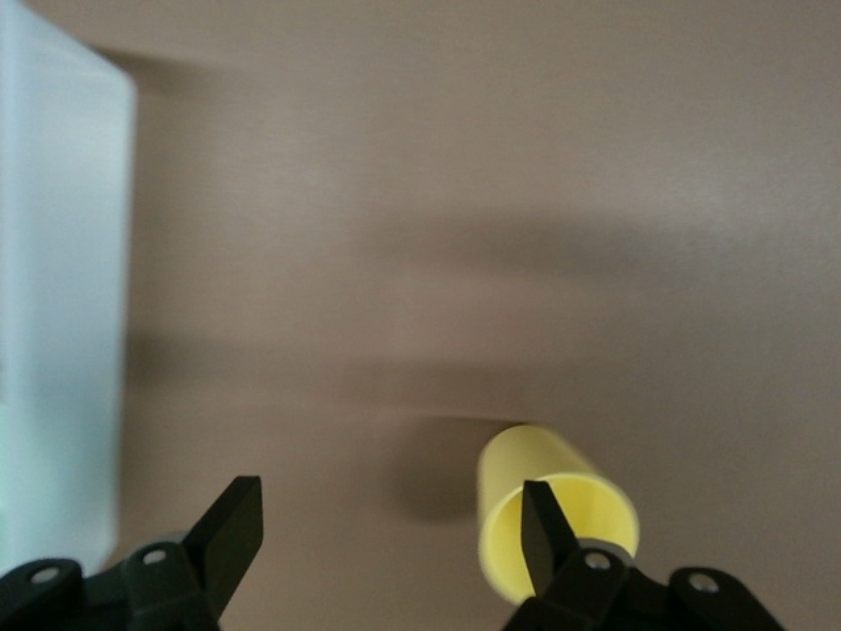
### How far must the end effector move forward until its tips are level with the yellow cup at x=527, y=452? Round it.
About 11 cm.

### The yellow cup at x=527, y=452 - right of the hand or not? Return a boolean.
True

